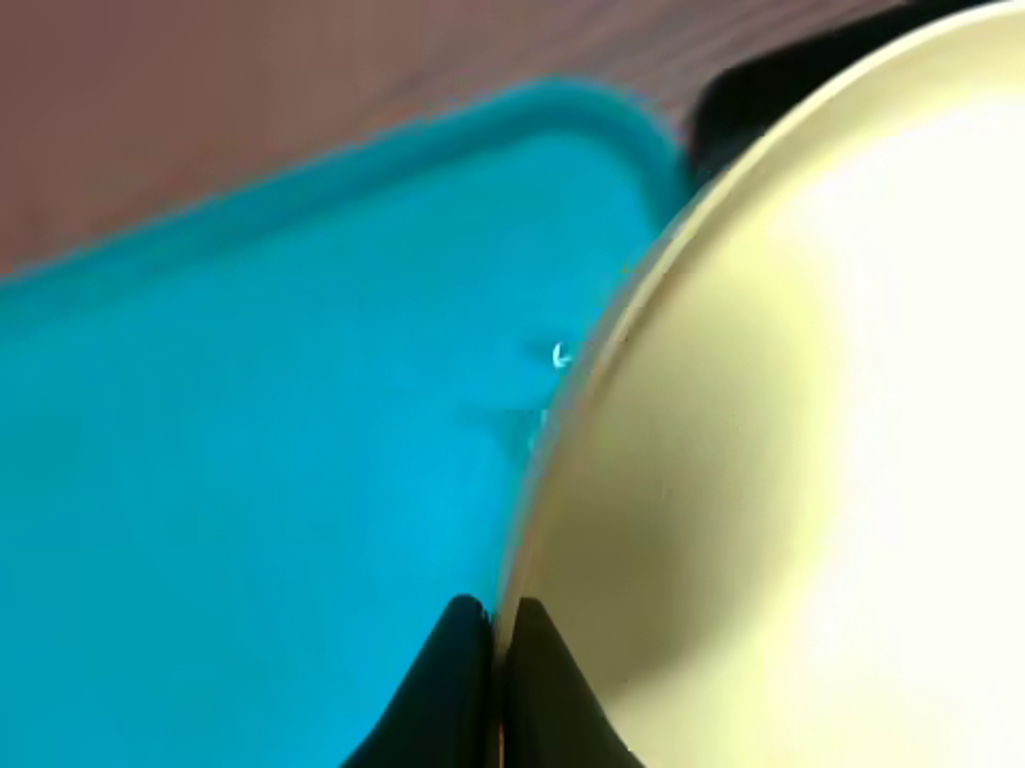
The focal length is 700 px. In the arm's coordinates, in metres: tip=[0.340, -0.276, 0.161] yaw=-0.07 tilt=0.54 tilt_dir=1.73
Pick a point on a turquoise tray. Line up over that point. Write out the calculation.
Turquoise tray: at (165, 459)
Spot straight below the gripper: (550, 508)
Error right in the picture ≈ -0.157 m
Error up in the picture ≈ 0.015 m
Picture right, in the arm's axes = (cos(yaw), sin(yaw)) = (cos(-0.07), sin(-0.07)) = (0.998, -0.070)
Picture up, in the arm's axes = (-sin(yaw), cos(yaw)) = (0.070, 0.998)
Move = error right × picture right + error up × picture up = -0.157 × (0.998, -0.070) + 0.015 × (0.070, 0.998) = (-0.156, 0.026) m
New position = tip + move = (0.340, -0.276) + (-0.156, 0.026) = (0.184, -0.250) m
Length of the move = √((-0.156)² + 0.026²) = 0.158 m
Lined up before moving (within 0.02 m)? 0.158 ≥ 0.02, so no
